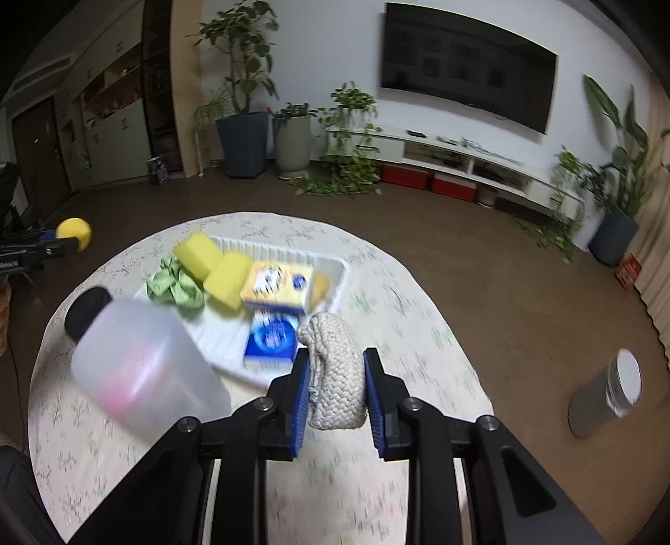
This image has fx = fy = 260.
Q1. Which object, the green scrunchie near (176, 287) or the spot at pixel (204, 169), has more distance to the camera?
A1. the spot at pixel (204, 169)

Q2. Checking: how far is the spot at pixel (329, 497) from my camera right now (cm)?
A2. 16.7 cm

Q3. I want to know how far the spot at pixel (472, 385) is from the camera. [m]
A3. 0.244 m

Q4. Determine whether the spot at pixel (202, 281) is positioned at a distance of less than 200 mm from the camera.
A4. no

